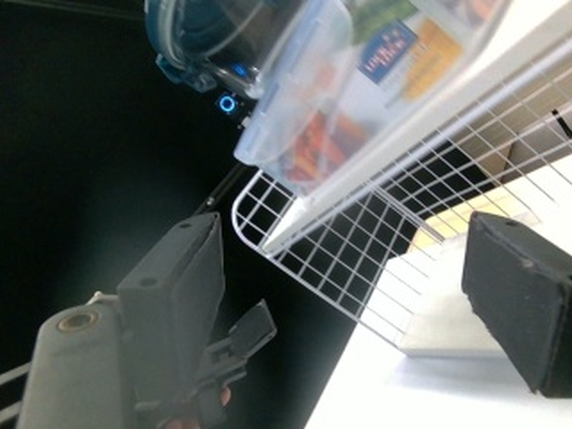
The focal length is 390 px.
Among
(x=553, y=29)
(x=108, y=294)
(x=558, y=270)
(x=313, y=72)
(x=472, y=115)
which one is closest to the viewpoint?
(x=558, y=270)

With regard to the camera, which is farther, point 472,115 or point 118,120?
point 118,120

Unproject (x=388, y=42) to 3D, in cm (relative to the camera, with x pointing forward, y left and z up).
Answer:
(15.9, -4.3, 7.2)

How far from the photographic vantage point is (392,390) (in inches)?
15.56

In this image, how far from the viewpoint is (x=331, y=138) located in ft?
0.73

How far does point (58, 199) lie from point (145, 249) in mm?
307

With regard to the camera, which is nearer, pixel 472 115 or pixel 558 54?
pixel 558 54

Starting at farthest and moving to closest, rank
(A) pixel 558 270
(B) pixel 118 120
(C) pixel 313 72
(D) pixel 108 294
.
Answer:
(B) pixel 118 120
(D) pixel 108 294
(C) pixel 313 72
(A) pixel 558 270

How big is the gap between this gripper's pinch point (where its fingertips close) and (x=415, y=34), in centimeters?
9.7

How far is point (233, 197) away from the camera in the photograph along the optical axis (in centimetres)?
141.6

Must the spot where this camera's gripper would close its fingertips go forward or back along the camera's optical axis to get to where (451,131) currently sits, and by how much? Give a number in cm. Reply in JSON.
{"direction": "forward", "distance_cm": 5.3}

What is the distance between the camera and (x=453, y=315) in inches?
14.40

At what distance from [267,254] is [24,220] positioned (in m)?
1.11

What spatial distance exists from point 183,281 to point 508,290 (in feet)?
0.21

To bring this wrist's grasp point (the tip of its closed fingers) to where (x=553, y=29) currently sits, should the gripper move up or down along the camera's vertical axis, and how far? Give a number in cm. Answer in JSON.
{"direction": "up", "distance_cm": 6.4}

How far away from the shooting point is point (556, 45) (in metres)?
0.12

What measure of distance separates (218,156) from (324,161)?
51.21 inches

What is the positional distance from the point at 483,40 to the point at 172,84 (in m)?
1.52

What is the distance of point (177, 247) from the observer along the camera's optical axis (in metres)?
0.08

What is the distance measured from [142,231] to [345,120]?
121.6 centimetres

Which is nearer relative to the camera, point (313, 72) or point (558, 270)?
point (558, 270)

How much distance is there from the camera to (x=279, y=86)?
8.05 inches

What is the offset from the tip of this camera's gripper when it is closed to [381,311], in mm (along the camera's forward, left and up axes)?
(402, -113, -124)

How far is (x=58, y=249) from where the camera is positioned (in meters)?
1.21

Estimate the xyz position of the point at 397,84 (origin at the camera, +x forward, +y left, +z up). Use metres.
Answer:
(0.171, -0.050, 0.058)

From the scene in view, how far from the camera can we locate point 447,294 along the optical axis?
396 mm

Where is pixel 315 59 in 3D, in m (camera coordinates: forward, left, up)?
(0.177, -0.014, 0.071)
